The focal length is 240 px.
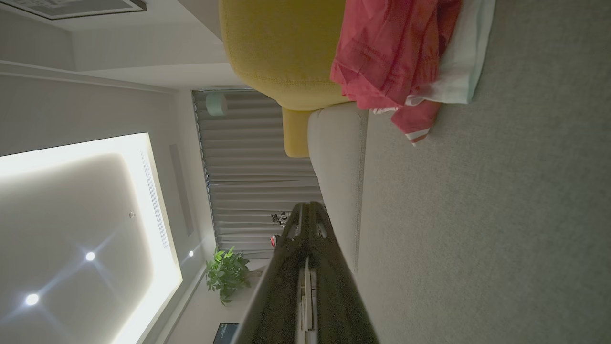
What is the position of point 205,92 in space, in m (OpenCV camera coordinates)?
(-1.528, -1.495, 3.568)

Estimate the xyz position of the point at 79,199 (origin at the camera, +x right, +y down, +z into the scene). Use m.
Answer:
(-1.844, 0.069, 1.849)

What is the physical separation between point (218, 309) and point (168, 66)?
305.0cm

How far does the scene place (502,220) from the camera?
14.3 centimetres

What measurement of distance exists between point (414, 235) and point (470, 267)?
73mm

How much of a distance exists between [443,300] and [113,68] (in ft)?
7.813

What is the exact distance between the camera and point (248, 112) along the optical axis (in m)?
3.708

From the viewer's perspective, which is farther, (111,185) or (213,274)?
(213,274)

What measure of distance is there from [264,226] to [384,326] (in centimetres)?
407.5

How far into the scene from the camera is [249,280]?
3706 mm

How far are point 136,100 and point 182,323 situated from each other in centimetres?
288.8

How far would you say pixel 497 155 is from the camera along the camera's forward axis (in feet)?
0.471

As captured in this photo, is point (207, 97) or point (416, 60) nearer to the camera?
point (416, 60)

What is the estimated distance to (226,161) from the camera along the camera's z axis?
12.918 ft

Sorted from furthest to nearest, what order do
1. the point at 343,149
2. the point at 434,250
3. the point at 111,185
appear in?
the point at 111,185, the point at 343,149, the point at 434,250

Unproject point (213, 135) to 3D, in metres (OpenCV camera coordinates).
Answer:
(-1.510, -0.901, 3.814)

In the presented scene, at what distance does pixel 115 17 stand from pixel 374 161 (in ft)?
6.616

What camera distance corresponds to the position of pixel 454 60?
0.160 metres

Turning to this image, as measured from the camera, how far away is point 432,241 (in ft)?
0.694

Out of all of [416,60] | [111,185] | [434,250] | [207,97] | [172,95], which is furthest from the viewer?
[172,95]

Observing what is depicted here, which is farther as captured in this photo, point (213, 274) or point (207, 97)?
point (213, 274)

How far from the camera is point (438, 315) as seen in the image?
206mm

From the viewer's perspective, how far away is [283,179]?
4049 mm
